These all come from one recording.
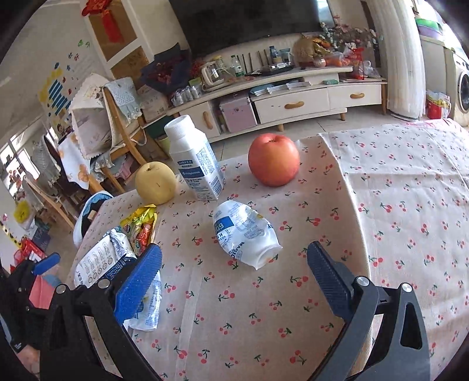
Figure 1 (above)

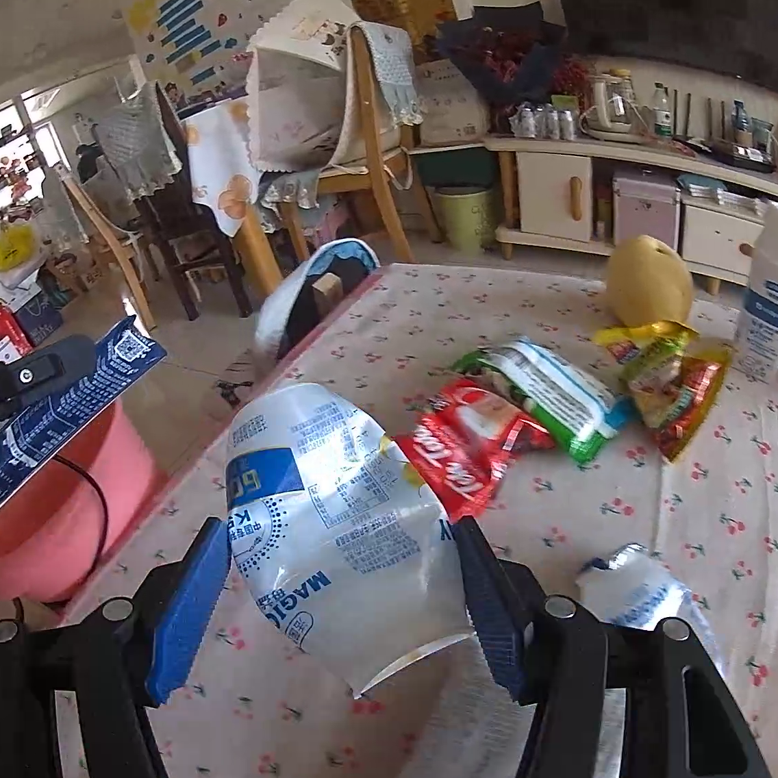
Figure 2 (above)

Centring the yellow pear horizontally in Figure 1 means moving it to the right.
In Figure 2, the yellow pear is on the right.
